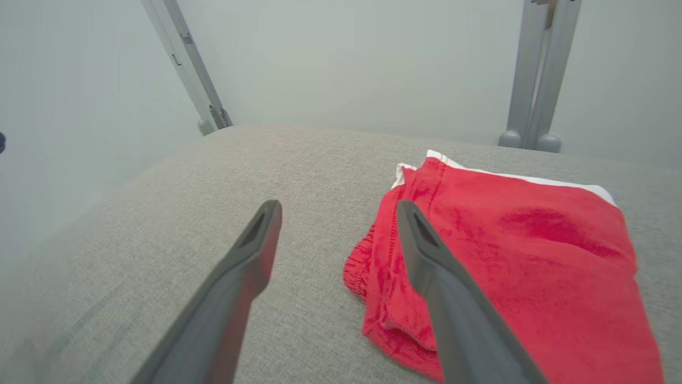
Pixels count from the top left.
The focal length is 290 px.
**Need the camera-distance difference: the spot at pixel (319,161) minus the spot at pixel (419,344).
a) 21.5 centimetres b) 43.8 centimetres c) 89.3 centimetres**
a

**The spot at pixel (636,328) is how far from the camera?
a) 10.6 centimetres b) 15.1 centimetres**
b

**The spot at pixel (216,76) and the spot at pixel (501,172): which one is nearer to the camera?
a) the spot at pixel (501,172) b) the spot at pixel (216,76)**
a

